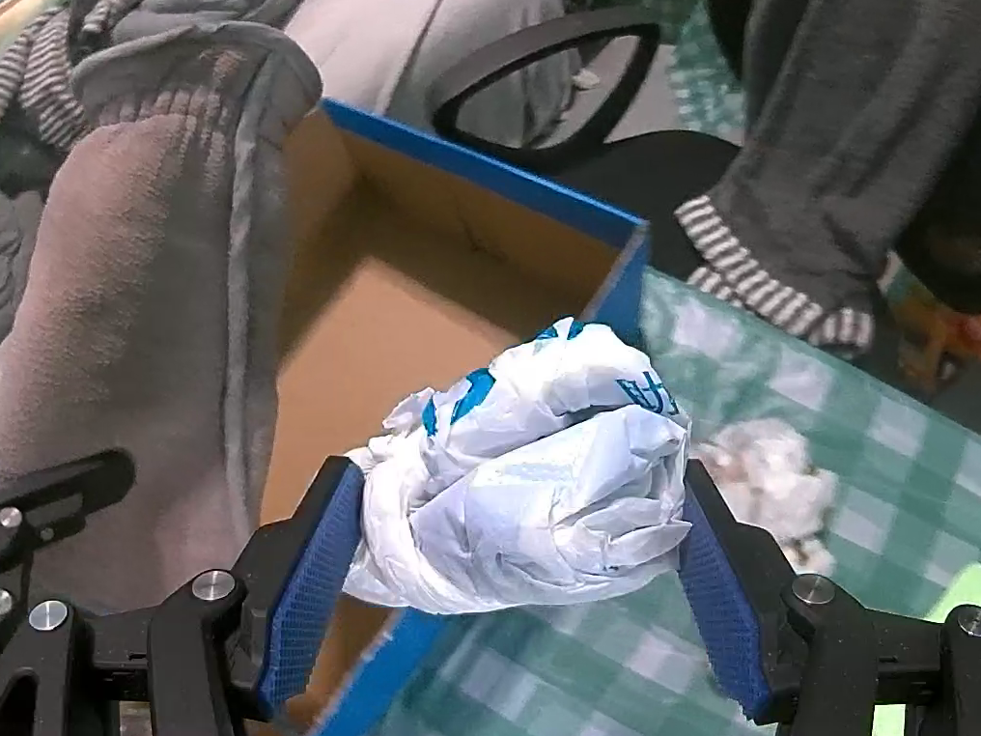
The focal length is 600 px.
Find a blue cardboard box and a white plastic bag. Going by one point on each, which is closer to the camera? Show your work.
Blue cardboard box: at (436, 256), depth ~ 40.0 cm
White plastic bag: at (533, 482), depth ~ 10.0 cm
Comparison: 10.0 < 40.0
Closer to the camera: white plastic bag
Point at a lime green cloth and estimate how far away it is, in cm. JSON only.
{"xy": [978, 587], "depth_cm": 24.0}
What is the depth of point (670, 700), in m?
0.257
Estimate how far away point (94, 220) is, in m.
0.139
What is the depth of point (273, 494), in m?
0.345
